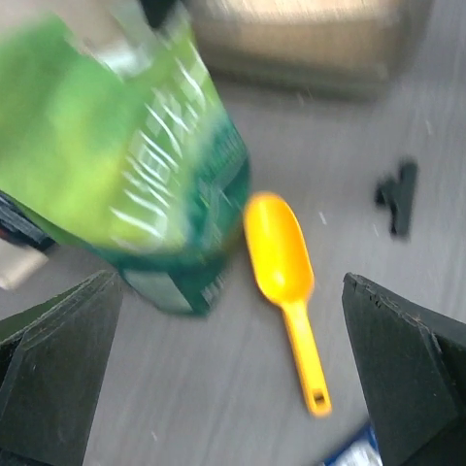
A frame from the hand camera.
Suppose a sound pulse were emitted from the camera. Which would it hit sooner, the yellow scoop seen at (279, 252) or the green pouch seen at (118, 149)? the green pouch
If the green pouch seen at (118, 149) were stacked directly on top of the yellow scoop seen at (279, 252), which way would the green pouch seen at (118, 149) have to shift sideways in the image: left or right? right
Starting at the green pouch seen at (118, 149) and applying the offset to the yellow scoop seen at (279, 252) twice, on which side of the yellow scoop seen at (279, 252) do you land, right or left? right
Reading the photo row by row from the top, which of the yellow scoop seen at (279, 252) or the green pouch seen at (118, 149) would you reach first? the green pouch
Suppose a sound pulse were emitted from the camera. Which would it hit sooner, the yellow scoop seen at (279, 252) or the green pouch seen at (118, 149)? the green pouch
